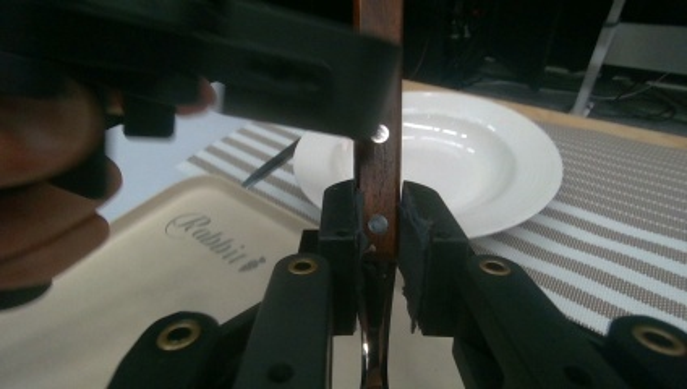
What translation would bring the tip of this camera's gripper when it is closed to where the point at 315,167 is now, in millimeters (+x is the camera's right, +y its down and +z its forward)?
(-32, -29, 181)

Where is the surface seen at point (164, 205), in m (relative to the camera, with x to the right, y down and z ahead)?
(-0.160, 0.010, 0.314)

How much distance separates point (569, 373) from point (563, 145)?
0.354 m

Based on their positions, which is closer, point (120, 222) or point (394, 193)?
point (394, 193)

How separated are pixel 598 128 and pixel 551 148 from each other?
166 mm

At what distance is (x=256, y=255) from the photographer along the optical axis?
262 millimetres

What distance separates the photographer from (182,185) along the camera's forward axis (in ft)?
1.063

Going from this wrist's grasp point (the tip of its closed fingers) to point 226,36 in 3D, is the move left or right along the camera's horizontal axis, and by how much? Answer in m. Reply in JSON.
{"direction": "left", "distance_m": 0.033}

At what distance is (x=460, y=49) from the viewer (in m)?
1.724

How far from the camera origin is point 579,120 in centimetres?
40.8

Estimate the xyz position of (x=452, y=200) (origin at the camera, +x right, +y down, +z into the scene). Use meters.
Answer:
(0.088, 0.005, 0.281)

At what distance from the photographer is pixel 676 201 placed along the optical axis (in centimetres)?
26.9

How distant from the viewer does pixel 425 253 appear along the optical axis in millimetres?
75

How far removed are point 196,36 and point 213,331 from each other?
0.181ft

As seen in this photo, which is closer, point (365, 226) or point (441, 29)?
point (365, 226)

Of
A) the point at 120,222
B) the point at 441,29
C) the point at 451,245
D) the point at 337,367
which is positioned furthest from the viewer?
the point at 441,29

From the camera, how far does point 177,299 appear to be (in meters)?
0.238

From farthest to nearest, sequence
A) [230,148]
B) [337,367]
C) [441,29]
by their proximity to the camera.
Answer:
[441,29] > [230,148] > [337,367]

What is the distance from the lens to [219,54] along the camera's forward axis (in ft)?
0.236

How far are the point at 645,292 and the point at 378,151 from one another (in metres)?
0.227

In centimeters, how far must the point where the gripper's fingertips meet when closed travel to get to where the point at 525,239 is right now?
18.9

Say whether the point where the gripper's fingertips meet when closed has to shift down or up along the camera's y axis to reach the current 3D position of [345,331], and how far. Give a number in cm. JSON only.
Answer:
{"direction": "down", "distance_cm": 2.5}

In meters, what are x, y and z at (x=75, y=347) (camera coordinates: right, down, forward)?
(-0.166, 0.095, 0.217)

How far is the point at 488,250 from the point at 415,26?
1.368 meters

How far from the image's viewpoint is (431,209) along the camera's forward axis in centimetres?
8.5

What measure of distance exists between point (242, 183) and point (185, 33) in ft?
0.906

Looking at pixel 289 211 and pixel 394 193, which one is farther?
pixel 289 211
